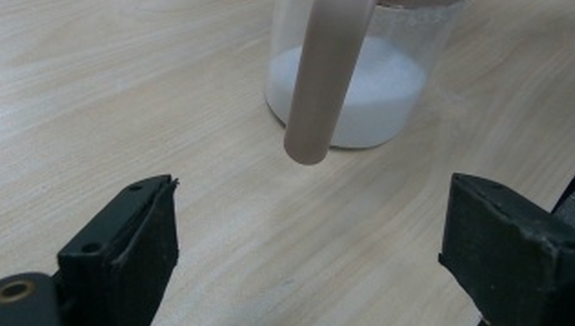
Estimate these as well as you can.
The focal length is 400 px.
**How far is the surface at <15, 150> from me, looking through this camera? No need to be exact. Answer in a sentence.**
The surface at <15, 150> appears at a camera distance of 0.17 metres.

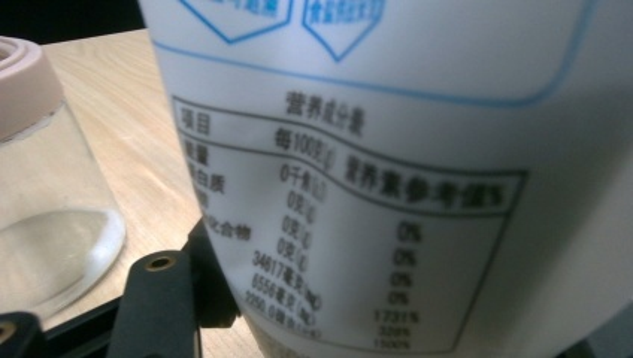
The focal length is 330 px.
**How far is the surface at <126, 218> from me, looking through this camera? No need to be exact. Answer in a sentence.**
The surface at <126, 218> appears at a camera distance of 0.18 metres.

